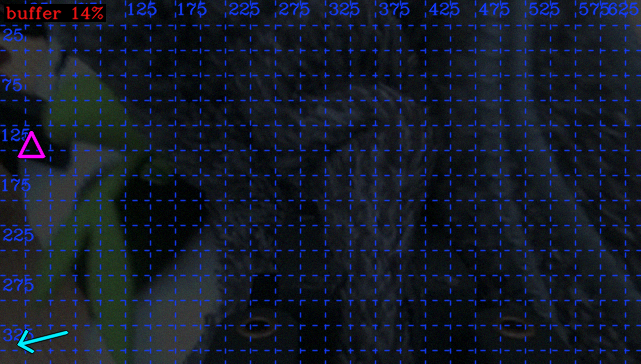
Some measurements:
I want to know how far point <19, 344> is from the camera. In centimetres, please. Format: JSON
{"answer_cm": 22.5}
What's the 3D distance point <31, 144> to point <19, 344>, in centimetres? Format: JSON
{"answer_cm": 11.0}
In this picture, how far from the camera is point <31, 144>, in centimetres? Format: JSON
{"answer_cm": 17.2}
